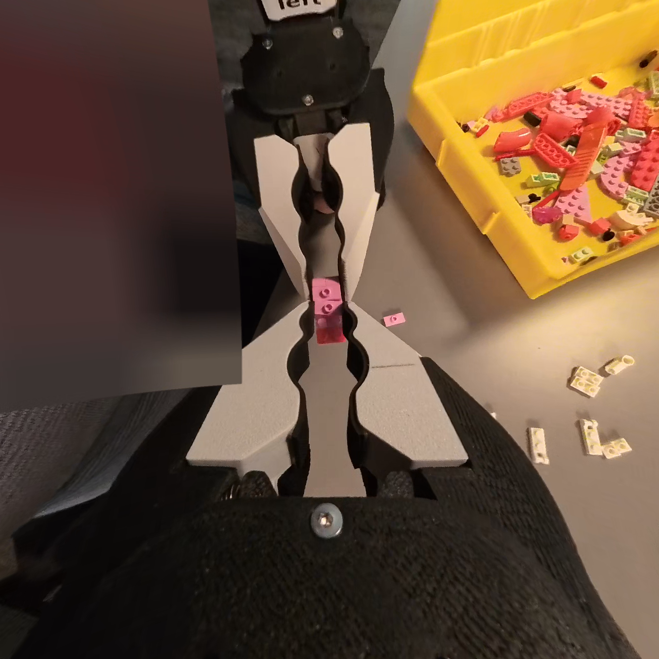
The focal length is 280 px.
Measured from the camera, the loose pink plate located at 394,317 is 22.5 centimetres away.
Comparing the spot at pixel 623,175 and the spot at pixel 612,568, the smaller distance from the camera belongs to the spot at pixel 612,568.
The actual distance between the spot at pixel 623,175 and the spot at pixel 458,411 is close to 32.2 centimetres.
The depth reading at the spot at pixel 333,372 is 22.0 centimetres.
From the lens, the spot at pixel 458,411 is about 7.6 centimetres away.
